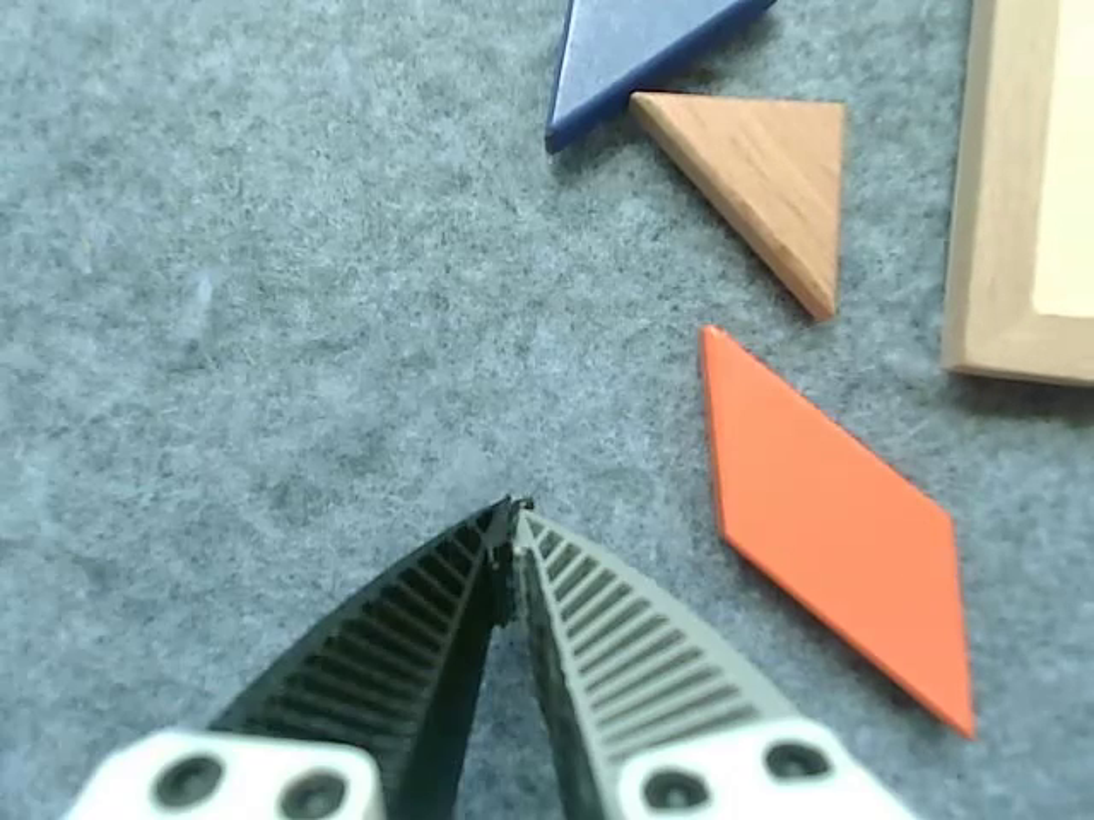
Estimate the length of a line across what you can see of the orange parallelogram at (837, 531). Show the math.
Real size ≈ 2.5 cm
Opposite edges: (788, 592), (891, 466)
Apparent size = √((891 − 788)² + (592 − 466)²) = 163 px
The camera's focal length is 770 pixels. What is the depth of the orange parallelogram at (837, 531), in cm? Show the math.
Depth = focal length × real size / apparent size = 770 × 2.5 / 163 = 11.8 cm
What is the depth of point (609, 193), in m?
0.134
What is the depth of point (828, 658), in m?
0.128
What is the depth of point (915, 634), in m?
0.119
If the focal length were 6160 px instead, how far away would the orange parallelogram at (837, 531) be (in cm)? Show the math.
Depth = focal length × real size / apparent size = 6160 × 2.5 / 163 = 94.5 cm
